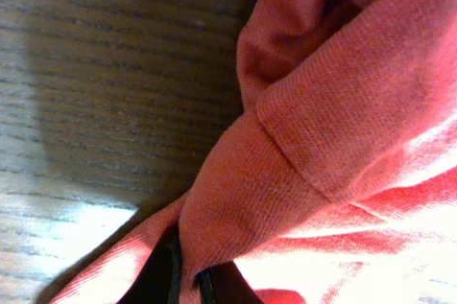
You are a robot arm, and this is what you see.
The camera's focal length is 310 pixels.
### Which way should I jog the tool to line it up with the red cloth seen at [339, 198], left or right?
Should be right.

